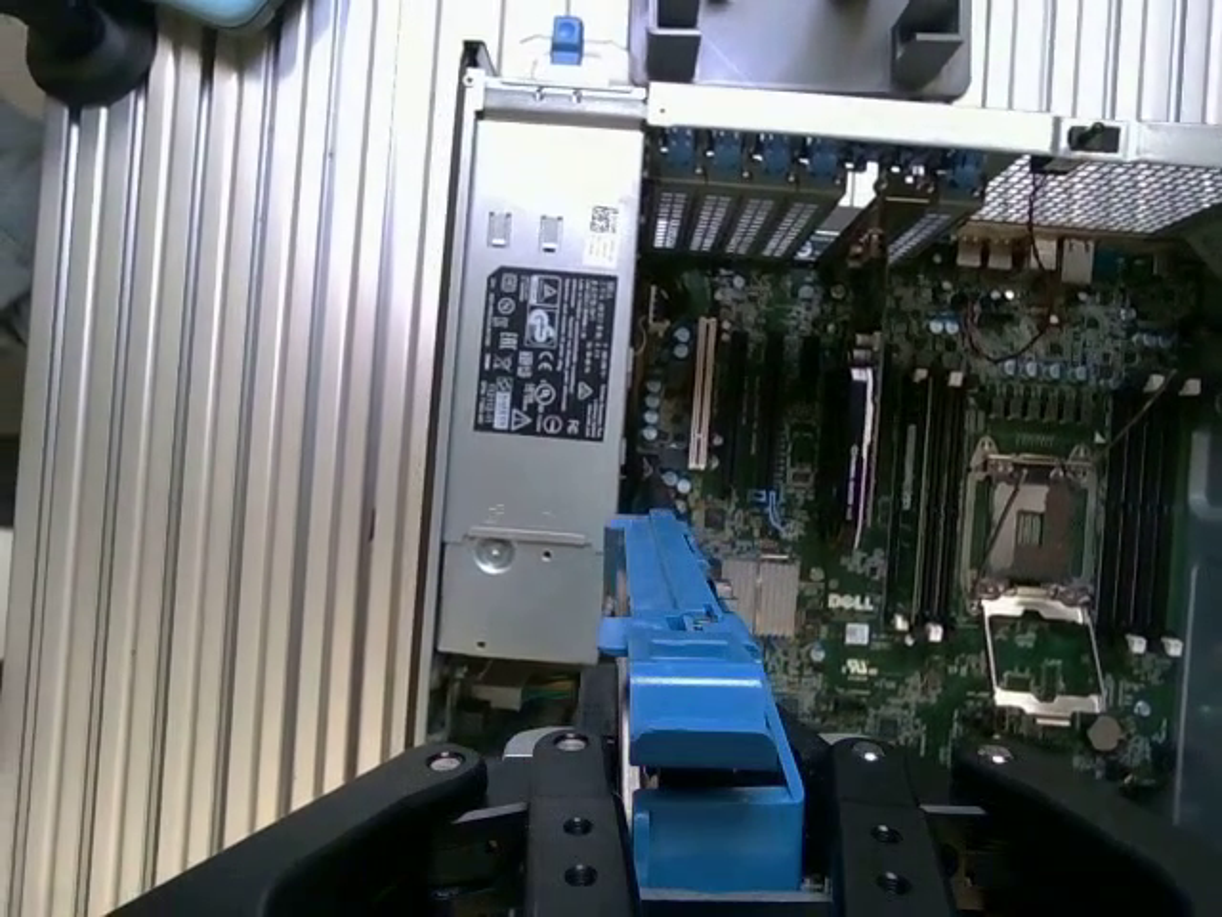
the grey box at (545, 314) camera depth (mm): 293
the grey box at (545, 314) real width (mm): 66
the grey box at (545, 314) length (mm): 218
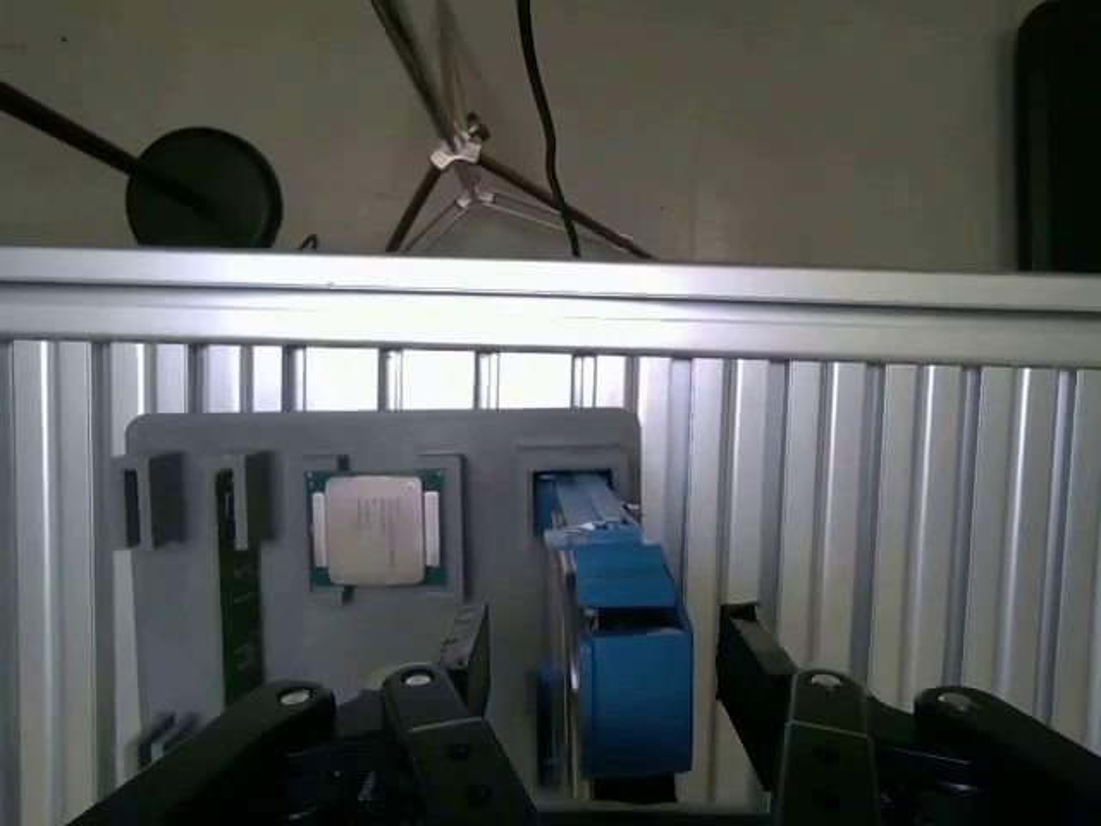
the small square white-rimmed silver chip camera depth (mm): 258
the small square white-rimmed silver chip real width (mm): 37
